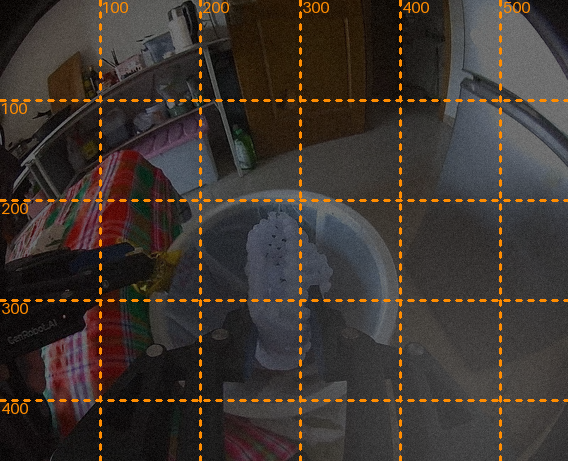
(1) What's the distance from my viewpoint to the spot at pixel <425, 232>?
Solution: 0.508 metres.
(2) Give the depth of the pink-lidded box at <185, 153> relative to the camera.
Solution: 0.924 metres.
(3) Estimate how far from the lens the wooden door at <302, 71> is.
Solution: 0.899 metres.
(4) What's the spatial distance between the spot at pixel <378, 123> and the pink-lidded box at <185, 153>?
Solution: 1.422 metres.
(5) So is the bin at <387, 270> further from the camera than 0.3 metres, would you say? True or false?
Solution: False.
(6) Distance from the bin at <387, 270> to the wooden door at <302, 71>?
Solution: 1.155 metres.
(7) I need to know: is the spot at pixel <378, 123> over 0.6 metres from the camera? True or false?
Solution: True.
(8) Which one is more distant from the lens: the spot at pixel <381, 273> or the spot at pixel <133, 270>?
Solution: The spot at pixel <381, 273>.
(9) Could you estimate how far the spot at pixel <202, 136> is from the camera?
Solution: 0.901 metres.
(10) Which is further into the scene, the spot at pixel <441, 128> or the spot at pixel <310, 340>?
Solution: The spot at pixel <441, 128>.
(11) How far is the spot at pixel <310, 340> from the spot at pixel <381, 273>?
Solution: 0.116 metres.
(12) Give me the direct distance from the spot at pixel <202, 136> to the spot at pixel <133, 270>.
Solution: 0.972 metres.
